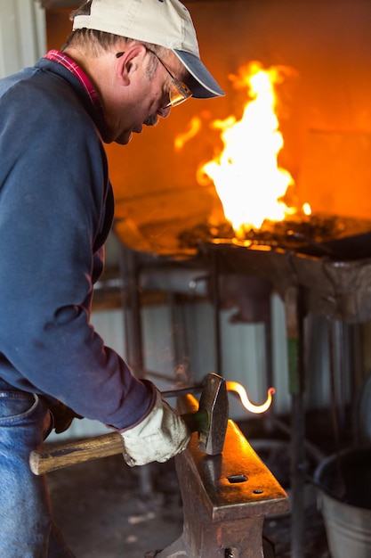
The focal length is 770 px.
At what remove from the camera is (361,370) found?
4.19m

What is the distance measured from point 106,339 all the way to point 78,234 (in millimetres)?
2507

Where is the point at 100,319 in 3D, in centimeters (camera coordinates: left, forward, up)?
(44, 391, -21)

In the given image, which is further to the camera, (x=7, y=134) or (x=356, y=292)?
(x=356, y=292)

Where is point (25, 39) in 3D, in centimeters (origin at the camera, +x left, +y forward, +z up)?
(68, 325, 101)

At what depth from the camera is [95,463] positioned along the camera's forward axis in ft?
12.6

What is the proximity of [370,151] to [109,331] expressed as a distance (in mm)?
1590

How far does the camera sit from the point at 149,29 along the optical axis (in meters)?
1.61

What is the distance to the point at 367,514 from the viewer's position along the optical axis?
245cm

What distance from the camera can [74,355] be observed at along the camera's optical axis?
147cm

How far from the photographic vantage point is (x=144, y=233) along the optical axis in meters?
3.74

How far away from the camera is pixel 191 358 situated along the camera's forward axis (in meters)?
4.12

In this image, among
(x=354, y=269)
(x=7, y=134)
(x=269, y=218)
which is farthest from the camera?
(x=269, y=218)

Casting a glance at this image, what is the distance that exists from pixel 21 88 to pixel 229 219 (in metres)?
2.31

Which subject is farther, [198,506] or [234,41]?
[234,41]

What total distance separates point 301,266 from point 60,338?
140 cm

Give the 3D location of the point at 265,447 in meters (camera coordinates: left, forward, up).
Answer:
(-0.39, 3.73, -0.81)

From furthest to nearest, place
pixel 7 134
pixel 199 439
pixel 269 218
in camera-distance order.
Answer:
pixel 269 218, pixel 199 439, pixel 7 134

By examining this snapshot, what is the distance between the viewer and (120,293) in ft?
12.7

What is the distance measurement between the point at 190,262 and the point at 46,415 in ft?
5.14

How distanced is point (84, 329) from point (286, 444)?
2.42 metres

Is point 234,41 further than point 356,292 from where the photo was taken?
Yes

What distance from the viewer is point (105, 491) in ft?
11.8
